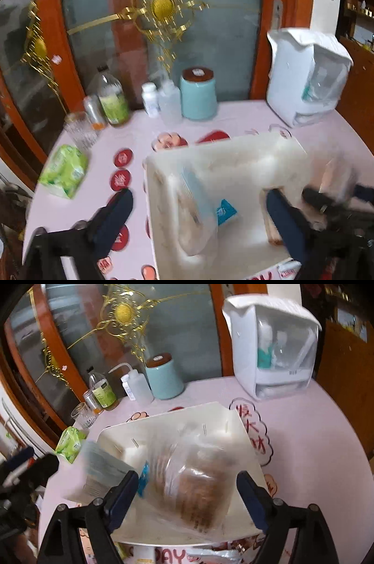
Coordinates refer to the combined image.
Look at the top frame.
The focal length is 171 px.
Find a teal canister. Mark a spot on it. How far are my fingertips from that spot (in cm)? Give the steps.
Where the fingertips would meet: at (197, 187), depth ≈ 13.1 cm
Teal canister: at (197, 93), depth ≈ 43.9 cm
Ahead = object depth - fingertip depth = 43.9 - 13.1 = 30.8 cm
Right of the fingertips ≈ 0.2 cm
Down from the fingertips ≈ -16.5 cm
Straight-line distance = √(ahead² + right² + down²) = √(30.8² + 0.2² + (-16.5)²) = 34.9 cm
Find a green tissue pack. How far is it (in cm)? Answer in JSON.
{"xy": [65, 170], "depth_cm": 32.9}
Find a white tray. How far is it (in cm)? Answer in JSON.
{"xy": [226, 143], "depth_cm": 33.2}
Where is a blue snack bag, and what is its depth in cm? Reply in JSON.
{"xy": [226, 211], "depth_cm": 29.6}
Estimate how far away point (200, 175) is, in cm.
37.0
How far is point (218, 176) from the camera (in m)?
0.368
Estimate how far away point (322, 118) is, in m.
0.500
